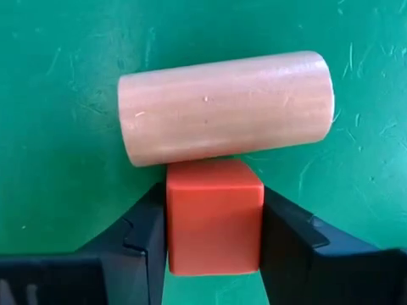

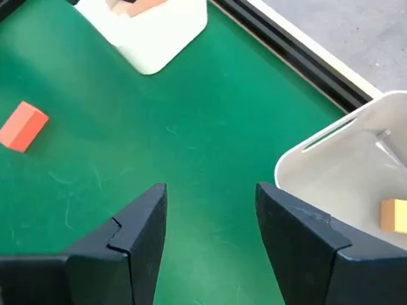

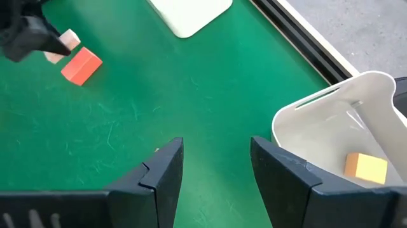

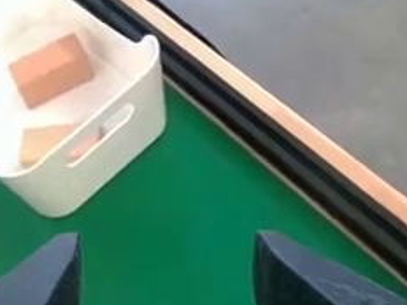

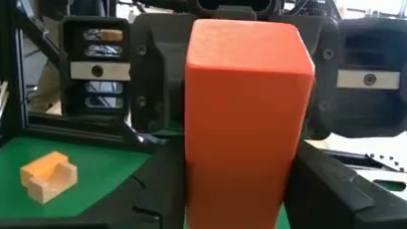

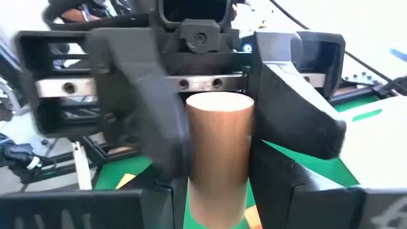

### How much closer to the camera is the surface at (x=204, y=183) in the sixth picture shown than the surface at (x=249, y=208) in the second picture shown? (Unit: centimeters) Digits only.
21.6

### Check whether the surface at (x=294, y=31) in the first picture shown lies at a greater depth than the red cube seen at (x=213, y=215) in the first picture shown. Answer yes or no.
Yes

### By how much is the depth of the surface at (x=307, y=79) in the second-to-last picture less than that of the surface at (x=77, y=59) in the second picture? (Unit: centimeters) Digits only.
33.0

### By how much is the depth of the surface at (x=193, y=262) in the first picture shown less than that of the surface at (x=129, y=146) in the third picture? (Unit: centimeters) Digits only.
25.4

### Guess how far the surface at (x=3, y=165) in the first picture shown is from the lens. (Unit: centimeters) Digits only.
10.9

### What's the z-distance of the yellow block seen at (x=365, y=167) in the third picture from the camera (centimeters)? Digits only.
24.3

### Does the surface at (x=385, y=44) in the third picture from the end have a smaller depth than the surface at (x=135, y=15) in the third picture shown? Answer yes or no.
No

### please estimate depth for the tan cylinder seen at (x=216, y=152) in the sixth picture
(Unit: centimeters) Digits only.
8.8

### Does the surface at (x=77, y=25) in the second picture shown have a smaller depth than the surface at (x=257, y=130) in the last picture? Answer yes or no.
No

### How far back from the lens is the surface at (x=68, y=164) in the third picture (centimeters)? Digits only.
35.1

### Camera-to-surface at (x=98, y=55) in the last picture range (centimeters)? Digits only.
9.3

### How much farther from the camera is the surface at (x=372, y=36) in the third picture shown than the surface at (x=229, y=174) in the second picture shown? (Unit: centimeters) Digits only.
79.0

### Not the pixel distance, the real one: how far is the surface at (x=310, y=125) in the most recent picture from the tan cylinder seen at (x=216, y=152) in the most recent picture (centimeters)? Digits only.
3.8

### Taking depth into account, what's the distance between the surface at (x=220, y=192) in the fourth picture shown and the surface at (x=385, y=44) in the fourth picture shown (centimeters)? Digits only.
118.9

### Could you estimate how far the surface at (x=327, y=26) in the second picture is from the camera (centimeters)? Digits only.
124.1

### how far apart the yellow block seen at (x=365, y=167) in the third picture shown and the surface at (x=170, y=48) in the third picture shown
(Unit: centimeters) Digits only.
33.2

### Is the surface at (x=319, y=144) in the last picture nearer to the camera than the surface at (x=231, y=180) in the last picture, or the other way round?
surface at (x=319, y=144) in the last picture

